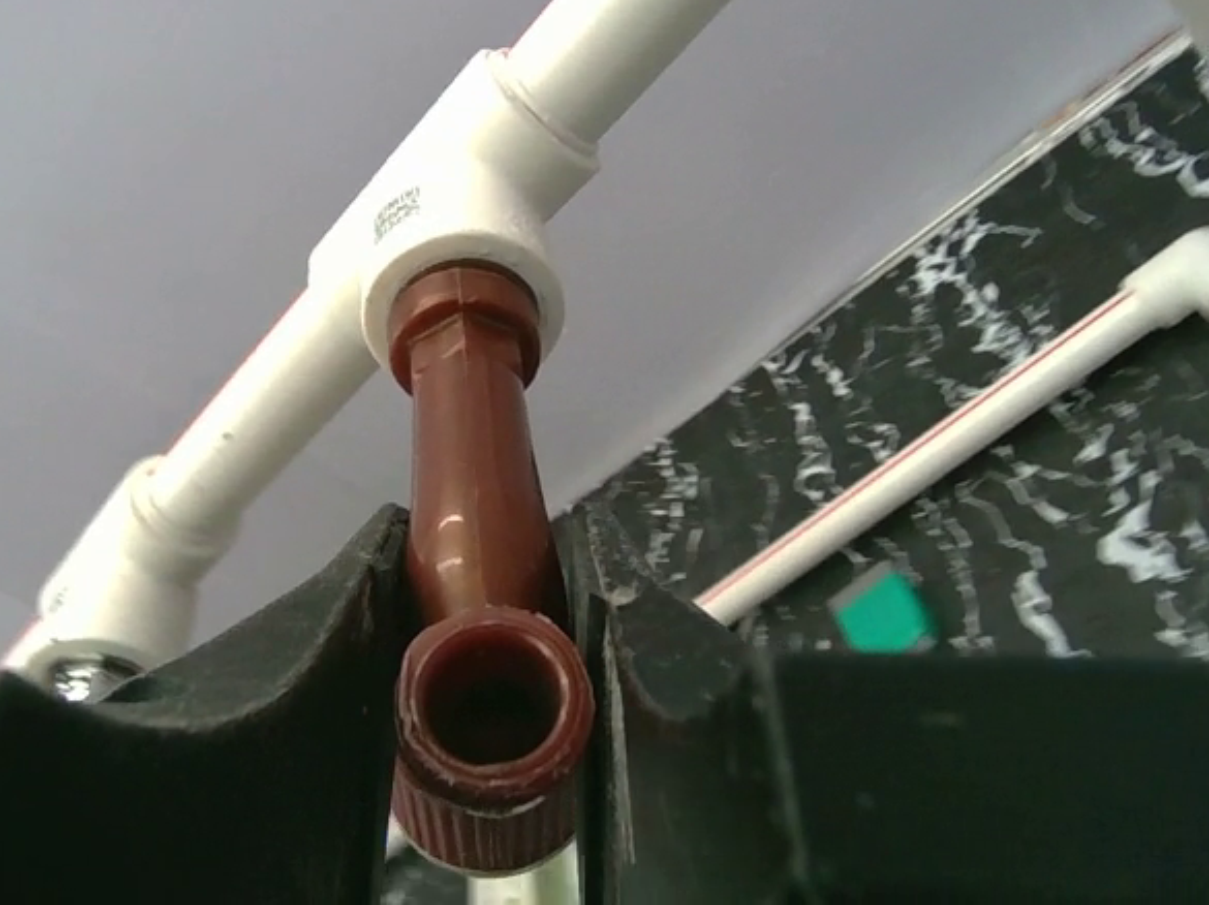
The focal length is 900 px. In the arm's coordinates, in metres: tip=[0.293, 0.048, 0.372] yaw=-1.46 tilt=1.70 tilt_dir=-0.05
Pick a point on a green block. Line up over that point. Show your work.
Green block: pixel (881, 614)
Going straight down, the gripper lands: below the image
Error right in the image ≈ -0.084 m
Error up in the image ≈ 0.205 m
Image right, in the arm's axes = (cos(yaw), sin(yaw)) = (cos(-1.46), sin(-1.46)) = (0.111, -0.994)
Image up, in the arm's axes = (-sin(yaw), cos(yaw)) = (0.994, 0.111)
Move = error right × image right + error up × image up = -0.084 × (0.111, -0.994) + 0.205 × (0.994, 0.111) = (0.194, 0.106) m
Goal = tip + move = (0.293, 0.048) + (0.194, 0.106) = (0.487, 0.154) m
Distance to move = √(0.194² + 0.106²) = 0.221 m
Lined up to begin with (within 0.02 m)? 0.221 ≥ 0.02, so no
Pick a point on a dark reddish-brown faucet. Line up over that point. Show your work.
Dark reddish-brown faucet: pixel (490, 682)
Going straight down, the gripper lands: below the image
Error right in the image ≈ 0.015 m
Error up in the image ≈ -0.044 m, after correcting for the viewing angle (in raw pixels, the point is above the landing spot)
Image right, in the arm's axes = (cos(yaw), sin(yaw)) = (cos(-1.46), sin(-1.46)) = (0.111, -0.994)
Image up, in the arm's axes = (-sin(yaw), cos(yaw)) = (0.994, 0.111)
Move = error right × image right + error up × image up = 0.015 × (0.111, -0.994) + (-0.044) × (0.994, 0.111) = (-0.042, -0.020) m
Goal = tip + move = (0.293, 0.048) + (-0.042, -0.020) = (0.251, 0.028) m
Distance to move = √((-0.042)² + (-0.020)²) = 0.047 m
Lined up to begin with (within 0.02 m)? 0.047 ≥ 0.02, so no
